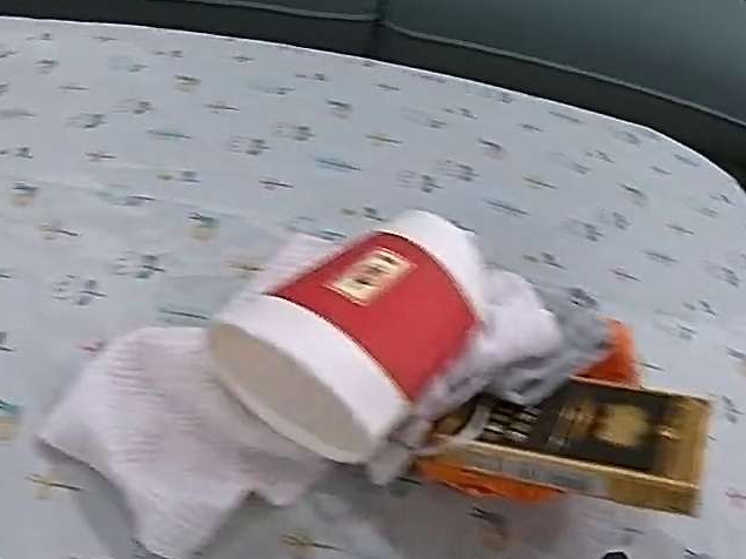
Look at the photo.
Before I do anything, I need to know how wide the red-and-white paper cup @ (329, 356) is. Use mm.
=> Approx. 56 mm
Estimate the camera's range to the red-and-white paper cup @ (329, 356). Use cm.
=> Approx. 21.7 cm
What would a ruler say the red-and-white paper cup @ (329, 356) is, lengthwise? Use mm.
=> Approx. 96 mm
